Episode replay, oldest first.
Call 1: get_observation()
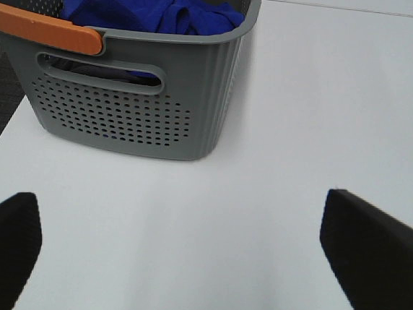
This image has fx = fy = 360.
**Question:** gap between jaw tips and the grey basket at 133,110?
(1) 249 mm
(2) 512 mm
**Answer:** 1

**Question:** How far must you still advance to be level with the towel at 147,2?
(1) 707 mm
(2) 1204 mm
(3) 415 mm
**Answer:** 3

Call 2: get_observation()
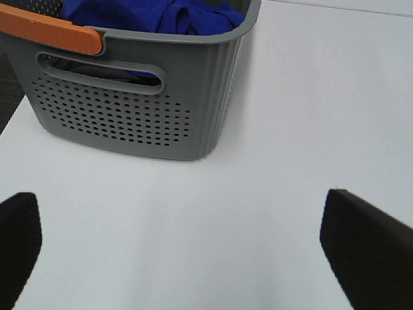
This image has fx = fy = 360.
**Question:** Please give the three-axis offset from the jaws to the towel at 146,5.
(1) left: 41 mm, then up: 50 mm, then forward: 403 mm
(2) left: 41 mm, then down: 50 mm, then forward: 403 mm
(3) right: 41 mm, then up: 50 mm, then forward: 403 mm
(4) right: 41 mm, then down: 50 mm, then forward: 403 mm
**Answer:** 1

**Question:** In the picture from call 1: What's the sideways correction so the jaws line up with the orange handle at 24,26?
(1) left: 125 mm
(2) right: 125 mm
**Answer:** 1

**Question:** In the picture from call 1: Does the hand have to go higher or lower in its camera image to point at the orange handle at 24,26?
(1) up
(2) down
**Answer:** 1

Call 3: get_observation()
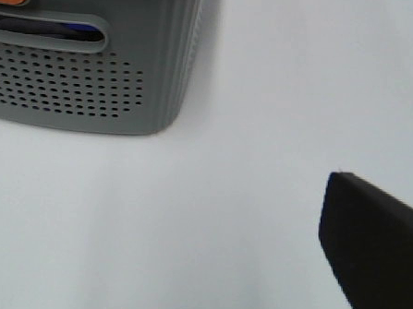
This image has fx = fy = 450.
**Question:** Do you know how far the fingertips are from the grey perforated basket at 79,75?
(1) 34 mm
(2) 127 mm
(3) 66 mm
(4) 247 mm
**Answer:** 4

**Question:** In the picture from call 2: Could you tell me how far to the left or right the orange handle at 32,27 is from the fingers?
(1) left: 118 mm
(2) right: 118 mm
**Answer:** 1

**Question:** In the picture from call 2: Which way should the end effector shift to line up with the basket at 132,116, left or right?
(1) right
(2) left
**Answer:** 2

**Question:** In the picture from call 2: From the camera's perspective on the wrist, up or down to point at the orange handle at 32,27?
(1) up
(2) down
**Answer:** 1

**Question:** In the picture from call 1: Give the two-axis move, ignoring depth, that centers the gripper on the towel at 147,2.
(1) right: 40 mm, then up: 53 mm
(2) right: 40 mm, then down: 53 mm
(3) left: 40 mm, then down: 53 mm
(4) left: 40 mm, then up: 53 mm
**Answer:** 4

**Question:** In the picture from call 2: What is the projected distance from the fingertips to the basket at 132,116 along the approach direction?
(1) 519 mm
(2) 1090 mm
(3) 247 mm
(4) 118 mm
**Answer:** 3

